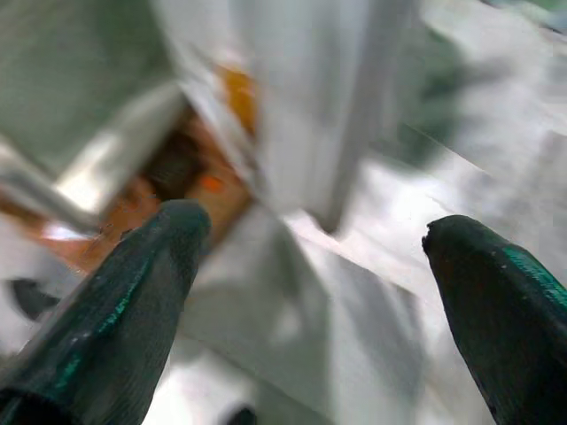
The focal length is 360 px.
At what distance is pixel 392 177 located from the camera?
87.4 cm

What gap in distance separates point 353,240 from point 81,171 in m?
0.559

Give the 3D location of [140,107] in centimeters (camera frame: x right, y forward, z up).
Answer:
(-20.9, 51.5, 14.9)

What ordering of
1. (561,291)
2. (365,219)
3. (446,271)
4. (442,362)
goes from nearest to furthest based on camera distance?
(561,291), (446,271), (442,362), (365,219)

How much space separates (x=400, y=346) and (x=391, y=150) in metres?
0.469

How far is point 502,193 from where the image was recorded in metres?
0.863

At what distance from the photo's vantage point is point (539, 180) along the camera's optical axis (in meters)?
0.878

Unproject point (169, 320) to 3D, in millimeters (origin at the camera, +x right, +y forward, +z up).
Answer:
(-26, 79, -25)

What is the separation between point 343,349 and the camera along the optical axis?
70.9 centimetres

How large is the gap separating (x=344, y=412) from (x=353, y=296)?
0.219 meters

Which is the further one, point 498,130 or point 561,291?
point 498,130

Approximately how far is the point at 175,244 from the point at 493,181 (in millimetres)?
967

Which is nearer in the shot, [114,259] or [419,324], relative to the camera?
[114,259]

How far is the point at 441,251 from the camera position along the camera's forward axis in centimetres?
9.4

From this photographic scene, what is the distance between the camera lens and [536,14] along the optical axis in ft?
3.721

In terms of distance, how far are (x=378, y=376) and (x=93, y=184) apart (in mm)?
606

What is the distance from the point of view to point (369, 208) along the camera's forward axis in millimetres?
839

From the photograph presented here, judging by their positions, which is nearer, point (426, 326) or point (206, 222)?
point (206, 222)

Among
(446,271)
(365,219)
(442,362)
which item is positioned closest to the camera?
(446,271)

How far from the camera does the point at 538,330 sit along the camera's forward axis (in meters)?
0.060

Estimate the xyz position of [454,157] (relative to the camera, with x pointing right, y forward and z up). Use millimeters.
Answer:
(435, 902, 134)

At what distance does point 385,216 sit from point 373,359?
1.032 ft

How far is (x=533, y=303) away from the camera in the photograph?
6.2 centimetres
